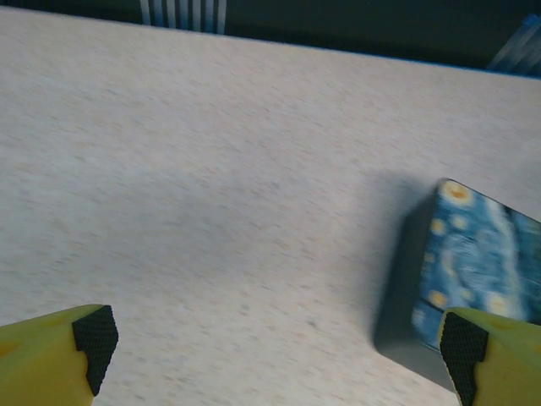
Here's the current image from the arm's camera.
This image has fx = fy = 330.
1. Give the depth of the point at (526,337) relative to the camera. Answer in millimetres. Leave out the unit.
70
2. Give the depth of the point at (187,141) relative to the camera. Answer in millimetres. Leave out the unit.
387
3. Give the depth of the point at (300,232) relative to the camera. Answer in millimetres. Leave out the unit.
354
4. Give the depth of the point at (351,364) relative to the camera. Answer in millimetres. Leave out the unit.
295
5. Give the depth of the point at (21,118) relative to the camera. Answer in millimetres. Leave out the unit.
361
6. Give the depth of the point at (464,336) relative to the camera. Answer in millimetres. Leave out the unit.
82
